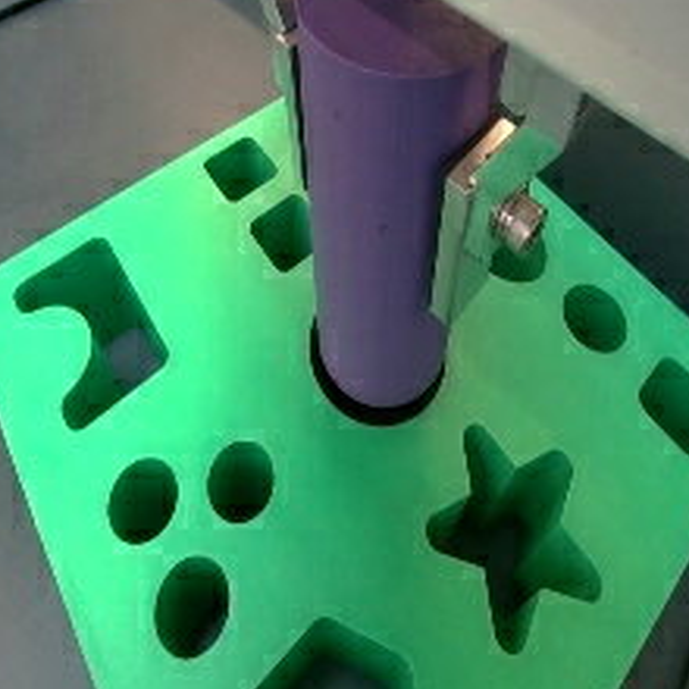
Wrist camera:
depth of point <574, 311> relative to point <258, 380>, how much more 35 mm.
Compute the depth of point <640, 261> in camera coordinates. 271 mm.
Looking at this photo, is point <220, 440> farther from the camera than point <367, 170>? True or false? True.
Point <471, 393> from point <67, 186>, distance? 252 mm.
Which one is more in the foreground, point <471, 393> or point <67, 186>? Point <471, 393>.
